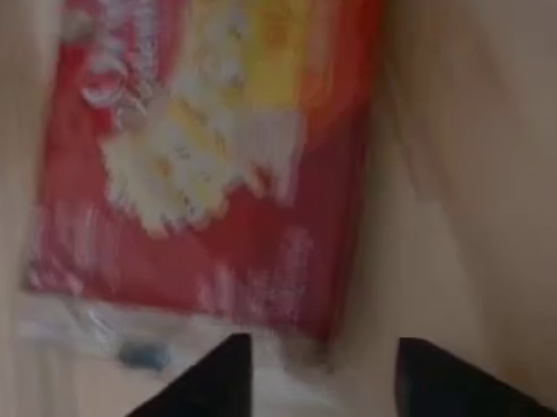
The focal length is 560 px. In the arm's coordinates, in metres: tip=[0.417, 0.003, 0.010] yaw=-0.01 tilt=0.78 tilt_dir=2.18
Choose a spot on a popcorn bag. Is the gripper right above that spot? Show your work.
Popcorn bag: at (199, 194)
Going straight down, the gripper lands at: (359, 368)
Offset right in the image ≈ -0.029 m
Offset up in the image ≈ 0.039 m
Image right, in the arm's axes = (cos(yaw), sin(yaw)) = (cos(-0.01), sin(-0.01)) = (1.000, -0.010)
Image up, in the arm's axes = (-sin(yaw), cos(yaw)) = (0.010, 1.000)
Move = offset right · image right + offset up · image up = -0.029 · (1.000, -0.010) + 0.039 · (0.010, 1.000) = (-0.029, 0.039) m
Target = tip + move = (0.417, 0.003) + (-0.029, 0.039) = (0.388, 0.042) m
Length of the move = √((-0.029)² + 0.039²) = 0.049 m
Lined up (within 0.02 m)? 0.049 ≥ 0.02, so no
